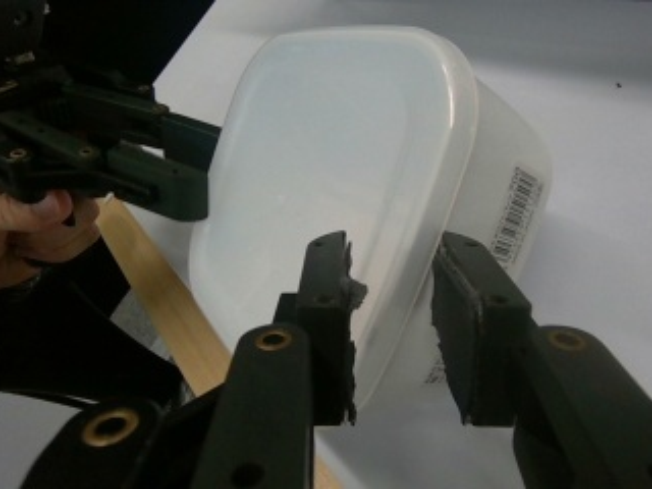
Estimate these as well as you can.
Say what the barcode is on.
The barcode is on the side of the translucent plastic container.
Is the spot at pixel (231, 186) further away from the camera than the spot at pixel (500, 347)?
yes
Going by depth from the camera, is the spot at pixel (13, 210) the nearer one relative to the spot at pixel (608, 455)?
no
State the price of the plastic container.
I can't tell the container's price from this photo.
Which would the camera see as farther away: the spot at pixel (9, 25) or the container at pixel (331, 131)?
the spot at pixel (9, 25)
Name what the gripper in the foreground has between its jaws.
The edge of a plastic container's lid
